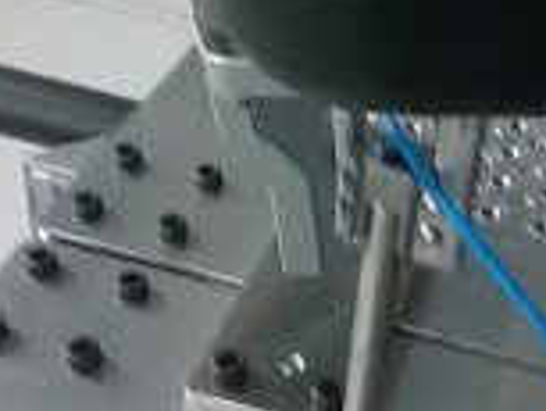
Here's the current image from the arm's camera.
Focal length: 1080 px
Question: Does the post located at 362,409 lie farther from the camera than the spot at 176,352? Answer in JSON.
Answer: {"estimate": false}

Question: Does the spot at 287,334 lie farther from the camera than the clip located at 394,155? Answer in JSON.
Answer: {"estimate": true}

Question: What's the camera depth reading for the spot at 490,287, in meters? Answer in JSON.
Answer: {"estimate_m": 0.360}

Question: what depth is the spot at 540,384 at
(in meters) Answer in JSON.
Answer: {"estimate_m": 0.327}

